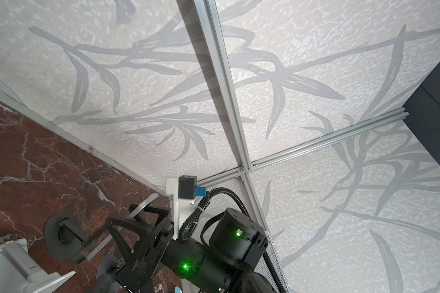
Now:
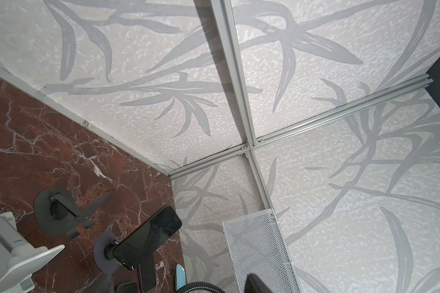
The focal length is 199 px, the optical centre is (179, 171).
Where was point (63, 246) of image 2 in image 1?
[73, 272]
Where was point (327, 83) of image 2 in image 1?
[315, 114]
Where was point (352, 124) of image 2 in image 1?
[340, 151]
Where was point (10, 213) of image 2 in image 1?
[24, 240]
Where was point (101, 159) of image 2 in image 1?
[105, 184]
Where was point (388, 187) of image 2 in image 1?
[375, 211]
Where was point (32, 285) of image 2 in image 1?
out of view
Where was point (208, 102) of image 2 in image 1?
[206, 131]
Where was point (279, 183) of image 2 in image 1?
[273, 205]
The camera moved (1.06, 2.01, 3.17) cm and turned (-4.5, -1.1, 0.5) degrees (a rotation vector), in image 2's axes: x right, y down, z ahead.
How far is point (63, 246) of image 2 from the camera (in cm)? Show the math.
Same point in image 1: (73, 272)
Lens distortion: small, but non-square pixels can throw off triangulation
Estimated depth ≈ 25.4 cm
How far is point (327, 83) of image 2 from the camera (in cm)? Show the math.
Same point in image 1: (315, 114)
Lens distortion: small, but non-square pixels can throw off triangulation
Estimated depth ≈ 60.1 cm
